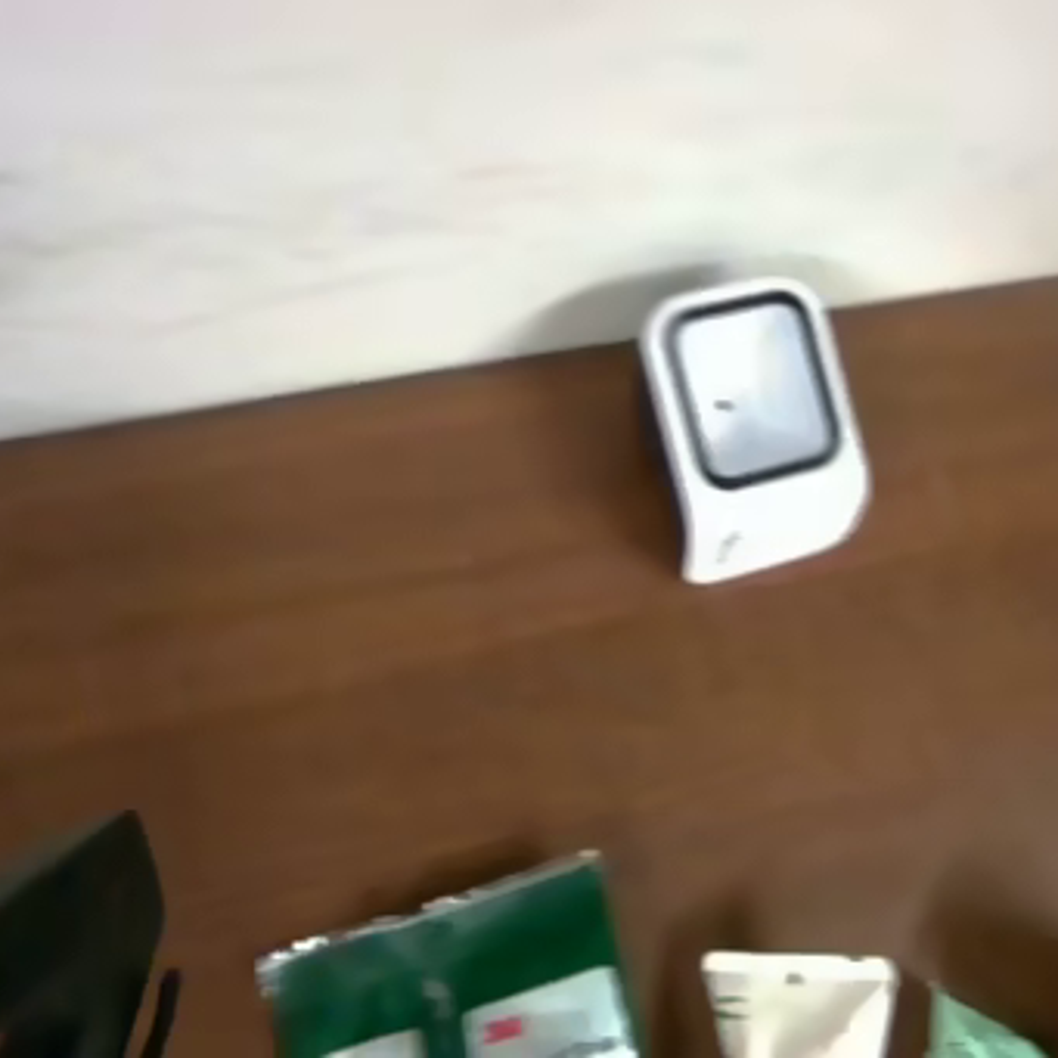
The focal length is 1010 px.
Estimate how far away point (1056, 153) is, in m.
0.491
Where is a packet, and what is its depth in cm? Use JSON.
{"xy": [798, 1000], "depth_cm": 40.2}
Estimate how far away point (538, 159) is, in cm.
40.4
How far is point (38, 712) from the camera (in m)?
0.444
